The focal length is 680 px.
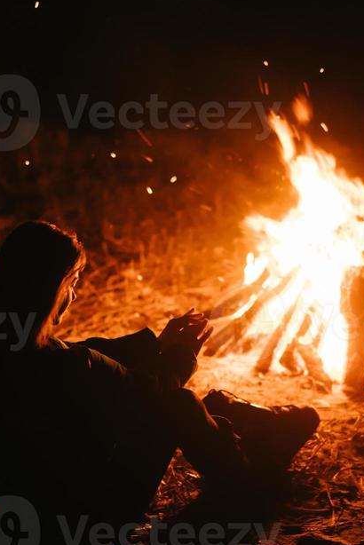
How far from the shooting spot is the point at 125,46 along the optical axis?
1178cm

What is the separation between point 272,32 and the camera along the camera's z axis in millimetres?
11532

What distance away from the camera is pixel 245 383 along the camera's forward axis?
4.88 meters

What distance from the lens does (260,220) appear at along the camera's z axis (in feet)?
19.4

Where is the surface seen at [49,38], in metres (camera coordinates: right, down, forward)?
(-2.25, -3.94, 11.93)

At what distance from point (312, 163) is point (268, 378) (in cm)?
192

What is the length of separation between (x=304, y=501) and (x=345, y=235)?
7.81 feet

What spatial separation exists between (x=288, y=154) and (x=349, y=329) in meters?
1.86

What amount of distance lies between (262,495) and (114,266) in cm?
356

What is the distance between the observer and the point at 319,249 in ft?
17.7

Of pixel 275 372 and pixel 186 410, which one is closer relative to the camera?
pixel 186 410

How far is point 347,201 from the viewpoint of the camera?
217 inches

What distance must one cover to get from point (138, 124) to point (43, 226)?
775 centimetres

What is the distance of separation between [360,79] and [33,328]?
30.4ft

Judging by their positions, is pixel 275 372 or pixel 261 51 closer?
pixel 275 372

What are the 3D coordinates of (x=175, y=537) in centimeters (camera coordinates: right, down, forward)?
(-3, 133, 333)

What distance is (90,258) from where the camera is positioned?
681cm

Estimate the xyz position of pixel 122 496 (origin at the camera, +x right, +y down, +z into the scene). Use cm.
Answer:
(-25, 95, 282)

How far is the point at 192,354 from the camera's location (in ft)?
10.6

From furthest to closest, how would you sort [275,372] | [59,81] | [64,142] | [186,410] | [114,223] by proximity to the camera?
[59,81] > [64,142] > [114,223] > [275,372] > [186,410]

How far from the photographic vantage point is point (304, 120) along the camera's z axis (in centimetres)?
628

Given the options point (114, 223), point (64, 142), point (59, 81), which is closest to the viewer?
point (114, 223)
